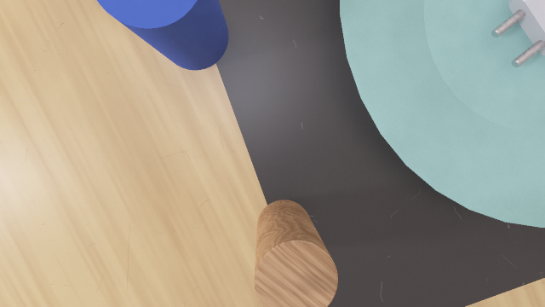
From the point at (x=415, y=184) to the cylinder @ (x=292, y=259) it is 10 centimetres.
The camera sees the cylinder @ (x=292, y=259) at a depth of 10 centimetres.
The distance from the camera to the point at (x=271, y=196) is 16 centimetres.
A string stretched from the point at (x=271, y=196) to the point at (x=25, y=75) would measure 14 centimetres.
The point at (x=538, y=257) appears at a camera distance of 17 centimetres.
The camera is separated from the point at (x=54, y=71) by 15 centimetres.
